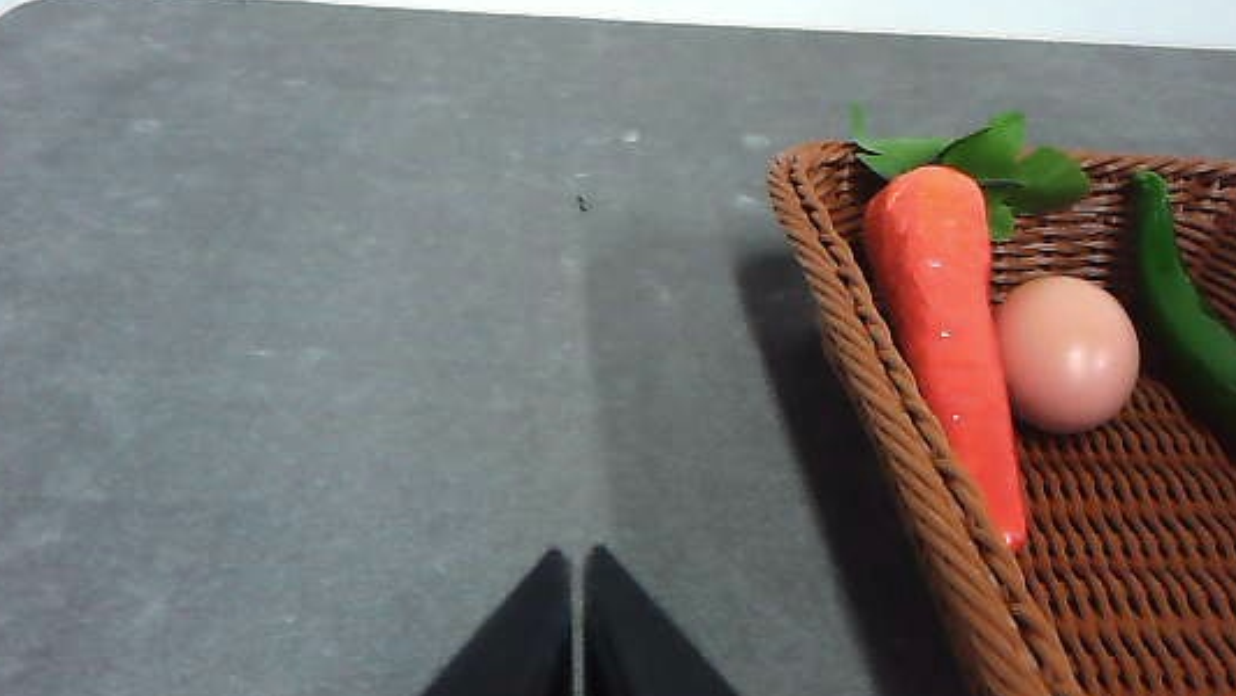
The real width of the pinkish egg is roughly four centimetres.
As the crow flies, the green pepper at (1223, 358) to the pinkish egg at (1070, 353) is six centimetres.
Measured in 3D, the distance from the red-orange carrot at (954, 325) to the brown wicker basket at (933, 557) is eleven centimetres.
